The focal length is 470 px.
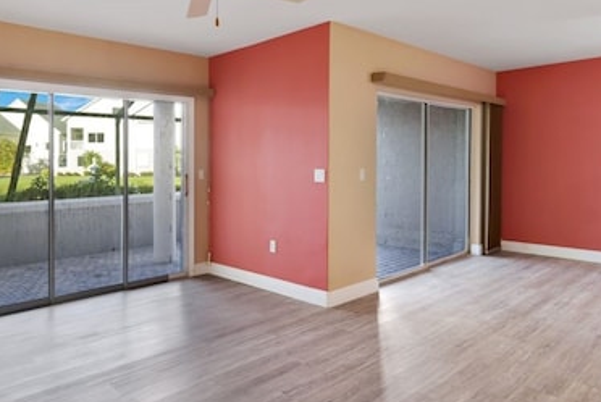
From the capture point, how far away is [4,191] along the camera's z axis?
159 inches

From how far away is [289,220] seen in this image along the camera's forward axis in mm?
4625

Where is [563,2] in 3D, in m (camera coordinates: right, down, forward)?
(2.06, -1.59, 3.89)

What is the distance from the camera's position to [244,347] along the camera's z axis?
3.39 metres

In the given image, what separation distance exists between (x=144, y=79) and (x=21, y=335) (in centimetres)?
266

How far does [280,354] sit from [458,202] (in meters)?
4.32

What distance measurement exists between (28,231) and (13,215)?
251 mm

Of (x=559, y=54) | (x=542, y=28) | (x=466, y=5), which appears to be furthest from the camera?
(x=559, y=54)

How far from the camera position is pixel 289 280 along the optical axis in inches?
183

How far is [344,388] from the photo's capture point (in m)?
2.86

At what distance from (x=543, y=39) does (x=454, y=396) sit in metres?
4.00

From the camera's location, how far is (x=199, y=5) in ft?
9.06

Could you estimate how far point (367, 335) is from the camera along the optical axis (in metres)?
3.72

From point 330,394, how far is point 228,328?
122 cm

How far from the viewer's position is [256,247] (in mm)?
4980

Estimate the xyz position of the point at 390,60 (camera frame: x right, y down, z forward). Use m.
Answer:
(0.91, -1.46, 4.93)

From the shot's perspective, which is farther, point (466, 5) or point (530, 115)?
point (530, 115)

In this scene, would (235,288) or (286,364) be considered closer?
(286,364)

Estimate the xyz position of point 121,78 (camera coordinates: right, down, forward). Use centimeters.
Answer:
(-180, -123, 454)

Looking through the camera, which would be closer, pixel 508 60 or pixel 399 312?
pixel 399 312

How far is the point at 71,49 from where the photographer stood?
4204mm

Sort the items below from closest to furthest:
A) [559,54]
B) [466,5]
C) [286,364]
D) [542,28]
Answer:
[286,364] < [466,5] < [542,28] < [559,54]

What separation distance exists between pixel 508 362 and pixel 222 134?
348cm
